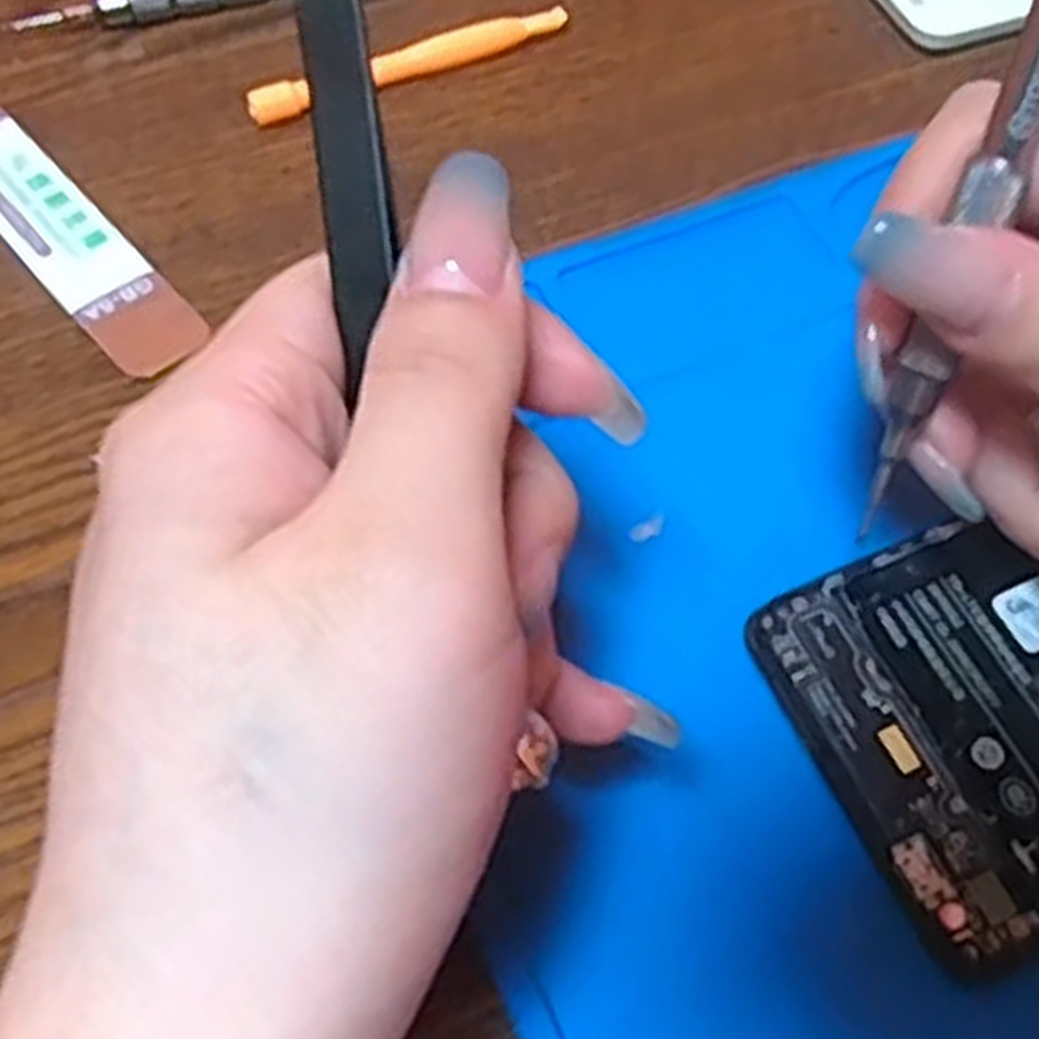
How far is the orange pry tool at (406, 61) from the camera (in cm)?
32.5
